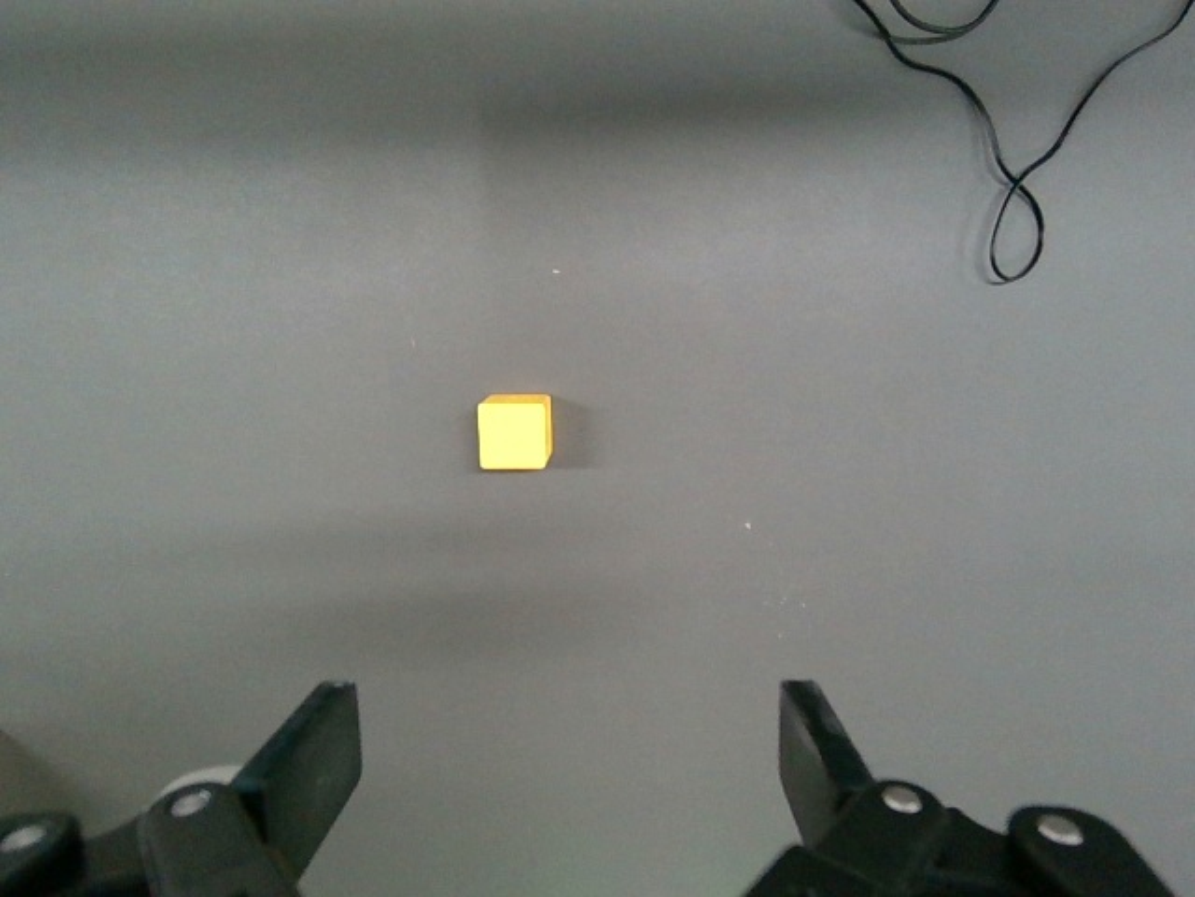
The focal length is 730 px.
Find the true width of the yellow block.
(a) 0.05 m
(b) 0.02 m
Answer: (a) 0.05 m
If I'm looking through this camera, how far away is the yellow block?
(a) 1.08 m
(b) 0.52 m
Answer: (b) 0.52 m
